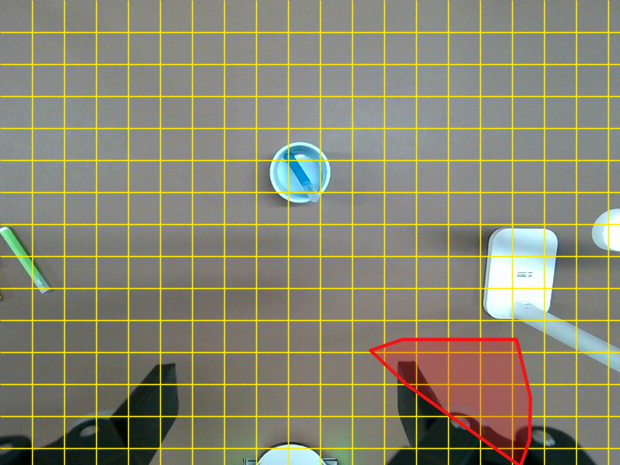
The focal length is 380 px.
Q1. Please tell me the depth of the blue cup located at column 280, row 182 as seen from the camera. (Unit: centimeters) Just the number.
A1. 61.4

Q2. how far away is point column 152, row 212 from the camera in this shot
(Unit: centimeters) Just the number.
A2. 65.9

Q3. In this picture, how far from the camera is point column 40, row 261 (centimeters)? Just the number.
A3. 66.9

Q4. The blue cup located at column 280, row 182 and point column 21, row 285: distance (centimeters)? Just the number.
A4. 51.2

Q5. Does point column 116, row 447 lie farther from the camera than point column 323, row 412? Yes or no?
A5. No.

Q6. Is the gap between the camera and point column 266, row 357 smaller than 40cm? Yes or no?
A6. No.

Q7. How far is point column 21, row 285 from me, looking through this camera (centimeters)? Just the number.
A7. 67.6

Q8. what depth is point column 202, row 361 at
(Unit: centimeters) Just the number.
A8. 70.5

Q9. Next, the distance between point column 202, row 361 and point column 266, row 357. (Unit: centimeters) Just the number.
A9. 12.1

